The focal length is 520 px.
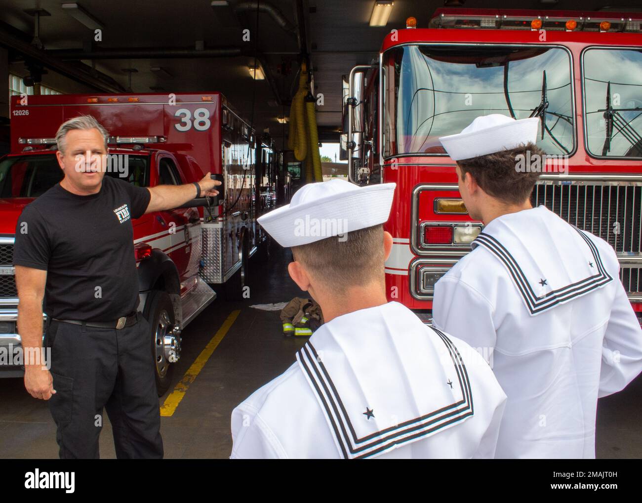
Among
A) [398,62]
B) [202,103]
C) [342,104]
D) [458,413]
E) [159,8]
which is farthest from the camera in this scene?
[159,8]

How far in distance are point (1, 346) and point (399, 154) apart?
357cm

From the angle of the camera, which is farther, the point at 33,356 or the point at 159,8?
the point at 159,8

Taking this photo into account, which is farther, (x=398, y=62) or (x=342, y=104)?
(x=342, y=104)

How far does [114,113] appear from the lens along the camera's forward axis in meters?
7.04

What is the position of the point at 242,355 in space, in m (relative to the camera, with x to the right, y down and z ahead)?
(-0.93, 1.23, 6.17)

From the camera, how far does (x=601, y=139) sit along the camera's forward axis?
4621mm

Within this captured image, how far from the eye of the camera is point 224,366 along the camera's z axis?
19.0 feet

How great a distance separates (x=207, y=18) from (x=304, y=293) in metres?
6.70

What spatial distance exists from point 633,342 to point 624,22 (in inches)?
167

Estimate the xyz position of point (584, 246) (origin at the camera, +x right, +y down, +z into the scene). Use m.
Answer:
(0.88, -0.02, 1.73)

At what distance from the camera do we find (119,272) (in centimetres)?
300

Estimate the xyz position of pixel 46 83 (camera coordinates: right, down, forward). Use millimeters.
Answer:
(-8174, -5002, 15406)

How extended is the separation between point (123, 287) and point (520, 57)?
378cm

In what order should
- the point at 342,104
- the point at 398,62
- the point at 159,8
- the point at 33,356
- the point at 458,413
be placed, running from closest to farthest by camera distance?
the point at 458,413
the point at 33,356
the point at 398,62
the point at 342,104
the point at 159,8

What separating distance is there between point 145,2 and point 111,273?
379 inches

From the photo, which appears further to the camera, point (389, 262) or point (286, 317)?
point (286, 317)

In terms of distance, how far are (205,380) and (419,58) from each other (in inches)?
147

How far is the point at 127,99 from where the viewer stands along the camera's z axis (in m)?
6.98

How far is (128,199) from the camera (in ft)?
10.5

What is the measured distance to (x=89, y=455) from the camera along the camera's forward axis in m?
2.86

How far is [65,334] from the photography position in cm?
285

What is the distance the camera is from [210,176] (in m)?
3.89
